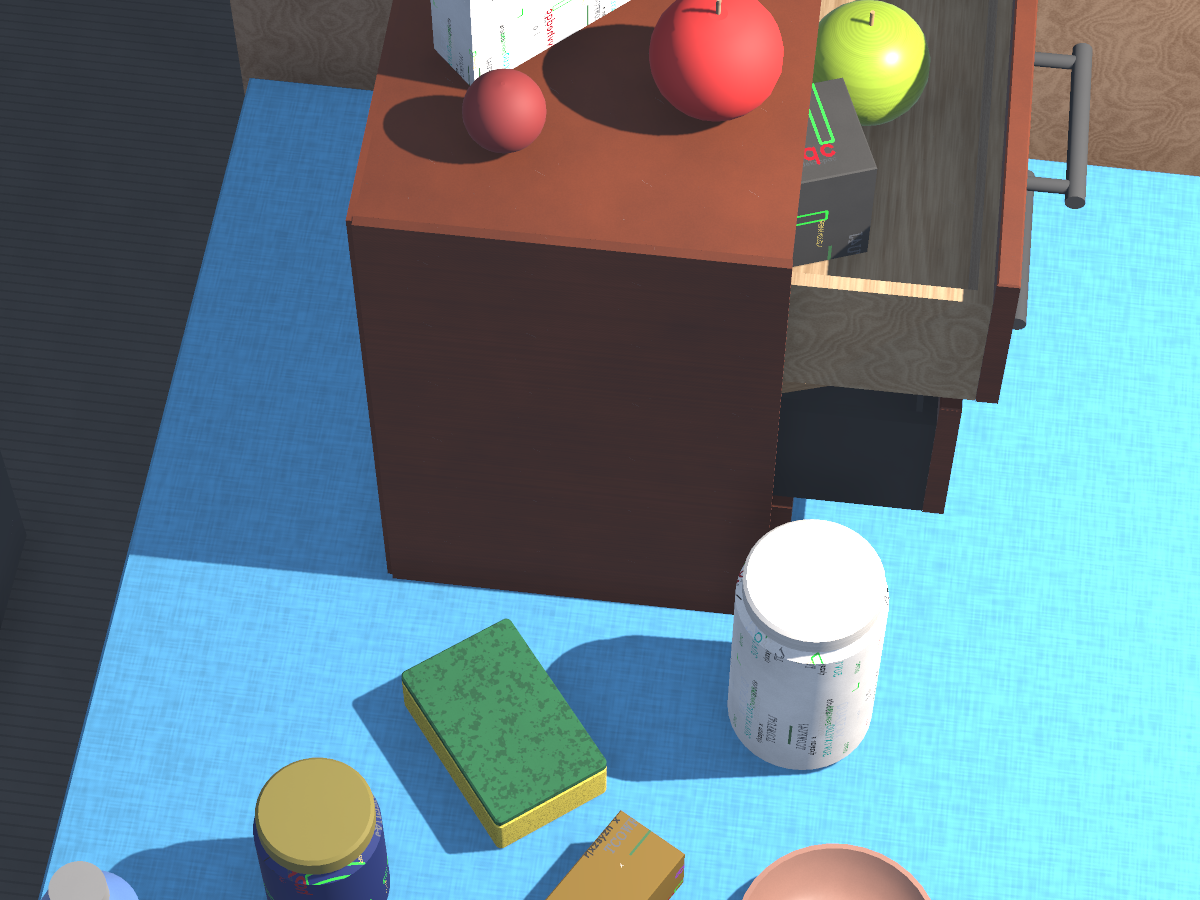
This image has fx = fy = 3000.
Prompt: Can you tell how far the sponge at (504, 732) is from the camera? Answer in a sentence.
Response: The sponge at (504, 732) has a depth from the camera of 5.6 ft.

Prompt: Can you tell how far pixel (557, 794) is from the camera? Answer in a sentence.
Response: Pixel (557, 794) has a depth from the camera of 5.5 ft.

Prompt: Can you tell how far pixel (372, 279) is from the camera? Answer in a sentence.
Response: Pixel (372, 279) has a depth from the camera of 5.1 ft.

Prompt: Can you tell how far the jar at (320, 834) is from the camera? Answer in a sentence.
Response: The jar at (320, 834) has a depth from the camera of 5.2 ft.

